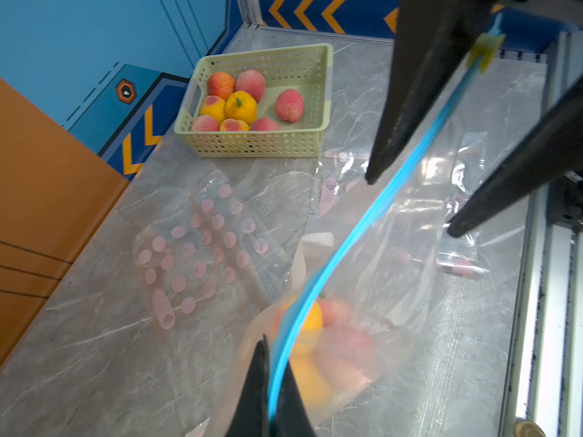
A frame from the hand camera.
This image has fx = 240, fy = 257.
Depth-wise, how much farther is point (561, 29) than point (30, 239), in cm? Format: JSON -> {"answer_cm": 11.8}
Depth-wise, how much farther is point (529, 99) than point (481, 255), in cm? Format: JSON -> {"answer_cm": 9.5}
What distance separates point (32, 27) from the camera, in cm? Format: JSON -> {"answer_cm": 32.7}
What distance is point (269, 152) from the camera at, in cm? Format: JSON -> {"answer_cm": 48.1}
